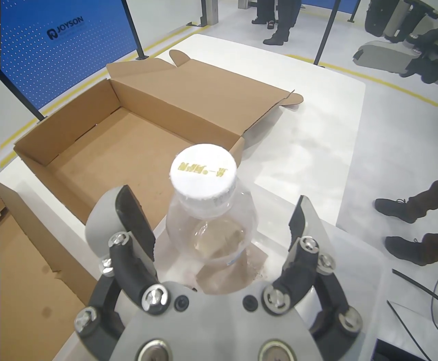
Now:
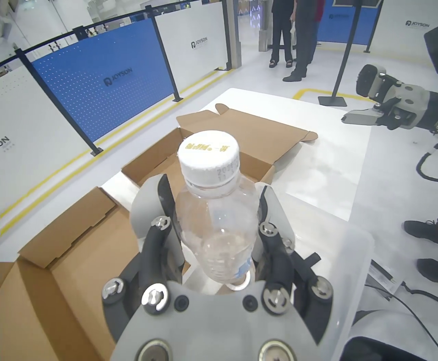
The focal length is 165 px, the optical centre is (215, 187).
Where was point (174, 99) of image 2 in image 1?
[137, 58]
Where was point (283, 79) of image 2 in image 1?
[263, 41]
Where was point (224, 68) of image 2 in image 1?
[198, 24]
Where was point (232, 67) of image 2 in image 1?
[207, 24]
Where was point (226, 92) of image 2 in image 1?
[190, 39]
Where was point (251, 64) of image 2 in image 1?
[229, 22]
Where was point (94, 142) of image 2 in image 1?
[40, 109]
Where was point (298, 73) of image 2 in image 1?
[280, 37]
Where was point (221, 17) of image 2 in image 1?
out of view
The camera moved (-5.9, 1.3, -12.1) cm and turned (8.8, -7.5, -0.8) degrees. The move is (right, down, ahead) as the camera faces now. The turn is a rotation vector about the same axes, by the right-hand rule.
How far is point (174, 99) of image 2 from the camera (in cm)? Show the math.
In image 1: (137, 58)
Lens distortion: too large to triangulate
Depth by eye ≈ 262.6 cm
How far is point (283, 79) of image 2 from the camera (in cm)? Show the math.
In image 1: (263, 41)
Lens distortion: too large to triangulate
Depth by eye ≈ 248.3 cm
